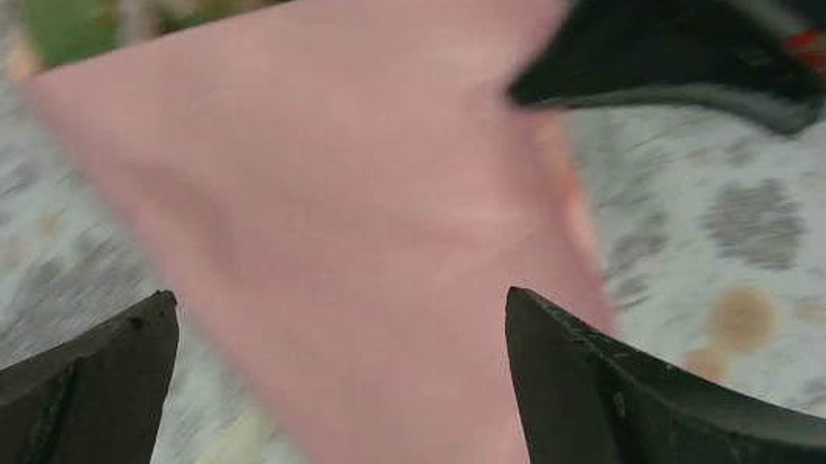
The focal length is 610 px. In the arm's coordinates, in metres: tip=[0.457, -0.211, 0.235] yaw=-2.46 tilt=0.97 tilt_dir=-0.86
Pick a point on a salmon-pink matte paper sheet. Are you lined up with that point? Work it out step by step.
Salmon-pink matte paper sheet: pixel (317, 161)
Going straight down, the gripper lands at: (355, 300)
Error right in the picture ≈ -0.020 m
Error up in the picture ≈ 0.073 m
Picture right, in the arm's axes = (cos(yaw), sin(yaw)) = (cos(-2.46), sin(-2.46)) = (-0.777, -0.630)
Picture up, in the arm's axes = (-sin(yaw), cos(yaw)) = (0.630, -0.777)
Move = error right · picture right + error up · picture up = -0.020 · (-0.777, -0.630) + 0.073 · (0.630, -0.777) = (0.062, -0.044) m
Goal = tip + move = (0.457, -0.211) + (0.062, -0.044) = (0.519, -0.255) m
Distance to move = √(0.062² + (-0.044)²) = 0.076 m
Lined up (within 0.02 m)? 0.076 ≥ 0.02, so no
